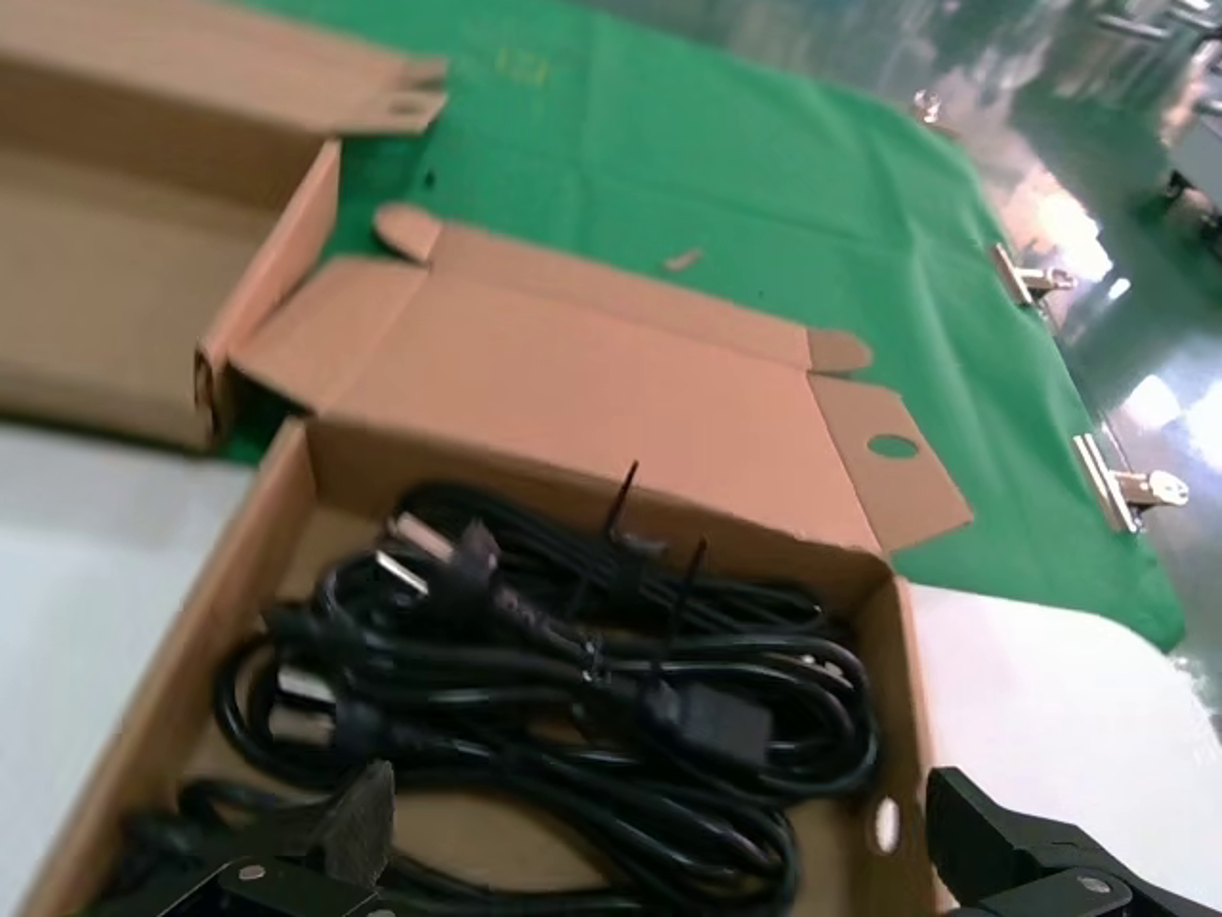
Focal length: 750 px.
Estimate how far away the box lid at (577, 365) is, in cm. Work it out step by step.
Real size ≈ 32.4 cm
Opposite edges: (299, 293), (936, 458)
Apparent size = √((936 − 299)² + (458 − 293)²) = 658 px
Depth = focal length × real size ÷ apparent size = 750 × 32.4 ÷ 658 = 36.9 cm
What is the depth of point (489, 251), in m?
0.452
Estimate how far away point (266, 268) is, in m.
0.319
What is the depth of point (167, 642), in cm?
22.2
